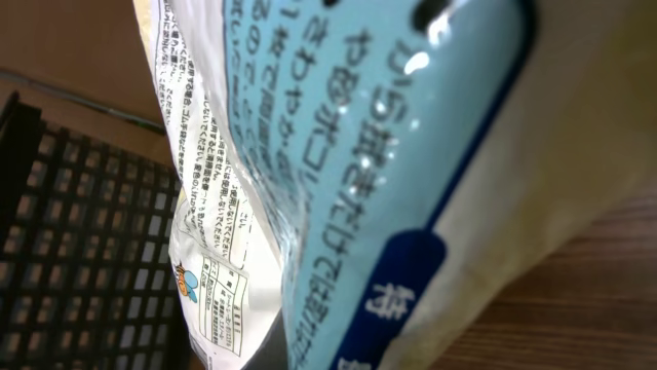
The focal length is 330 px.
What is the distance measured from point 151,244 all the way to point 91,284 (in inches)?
3.02

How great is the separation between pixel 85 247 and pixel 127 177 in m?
0.09

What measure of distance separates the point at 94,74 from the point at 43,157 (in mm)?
434

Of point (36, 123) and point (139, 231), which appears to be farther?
point (139, 231)

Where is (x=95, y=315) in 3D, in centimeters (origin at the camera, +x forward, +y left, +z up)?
(39.7, 27.6, -15.8)

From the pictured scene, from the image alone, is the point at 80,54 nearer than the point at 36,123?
No

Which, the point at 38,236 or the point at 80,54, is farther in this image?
the point at 80,54

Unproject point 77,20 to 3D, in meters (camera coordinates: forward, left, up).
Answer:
(0.575, 0.432, 0.285)

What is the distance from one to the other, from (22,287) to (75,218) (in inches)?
3.25

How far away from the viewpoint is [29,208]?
13.78 inches

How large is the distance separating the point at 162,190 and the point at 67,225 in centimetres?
11.0

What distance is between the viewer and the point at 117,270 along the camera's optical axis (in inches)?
16.20

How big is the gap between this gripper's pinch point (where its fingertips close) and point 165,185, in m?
0.41

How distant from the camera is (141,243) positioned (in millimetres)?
428

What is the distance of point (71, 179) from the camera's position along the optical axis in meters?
0.38

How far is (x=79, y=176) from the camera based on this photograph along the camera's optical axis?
0.39 m

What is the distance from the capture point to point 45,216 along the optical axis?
36.1 centimetres

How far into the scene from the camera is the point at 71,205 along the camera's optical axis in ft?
1.24

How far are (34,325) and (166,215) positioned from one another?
17.4 centimetres

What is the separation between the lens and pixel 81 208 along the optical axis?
0.39 metres

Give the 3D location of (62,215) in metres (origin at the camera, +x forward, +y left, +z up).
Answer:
(0.371, 0.297, -0.036)

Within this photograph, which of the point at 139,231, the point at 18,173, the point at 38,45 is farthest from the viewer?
the point at 38,45

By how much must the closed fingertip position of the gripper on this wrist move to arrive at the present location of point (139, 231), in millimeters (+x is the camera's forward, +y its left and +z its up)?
(331, 239, -27)

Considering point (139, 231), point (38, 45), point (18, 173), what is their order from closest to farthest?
point (18, 173) → point (139, 231) → point (38, 45)

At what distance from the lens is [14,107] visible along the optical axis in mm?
352
